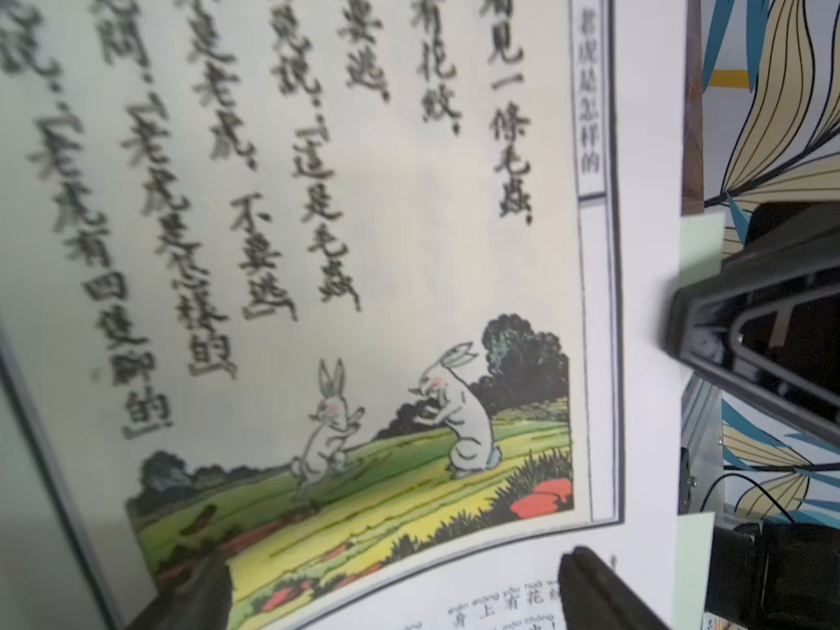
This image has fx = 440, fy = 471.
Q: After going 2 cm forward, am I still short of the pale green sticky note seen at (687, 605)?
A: yes
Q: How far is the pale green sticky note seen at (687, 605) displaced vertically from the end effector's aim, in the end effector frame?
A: Jog 6.6 cm down.
